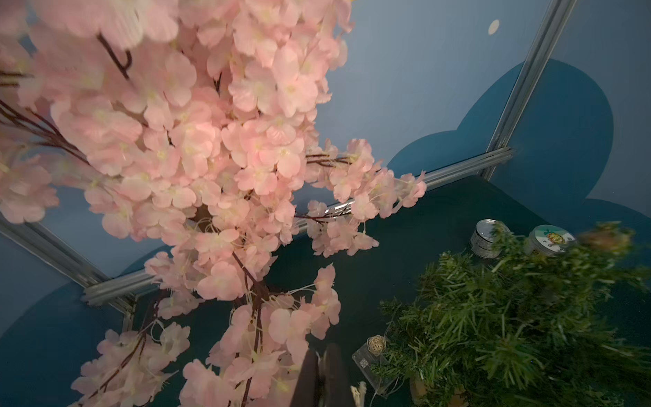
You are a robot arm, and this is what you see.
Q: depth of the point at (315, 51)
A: 18.3 cm.
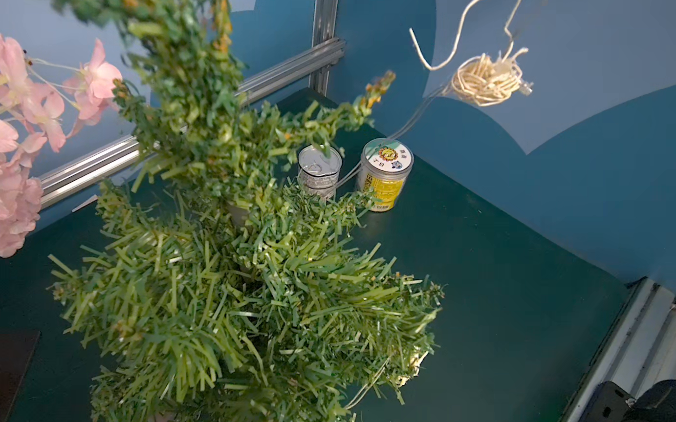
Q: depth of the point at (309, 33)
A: 73.6 cm.
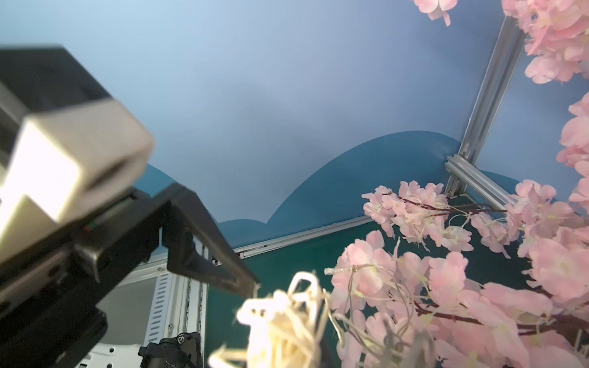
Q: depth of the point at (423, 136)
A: 65.1 cm.
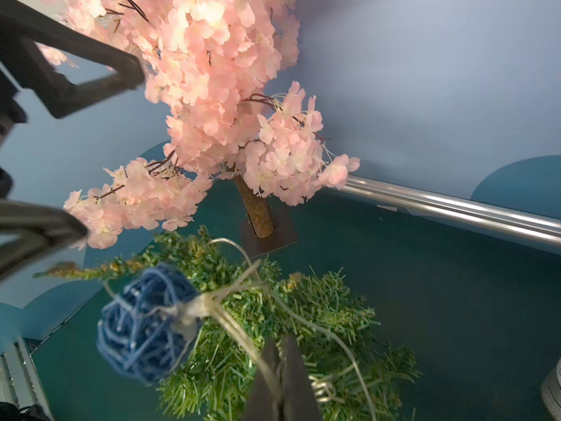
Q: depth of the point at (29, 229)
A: 12.0 cm.
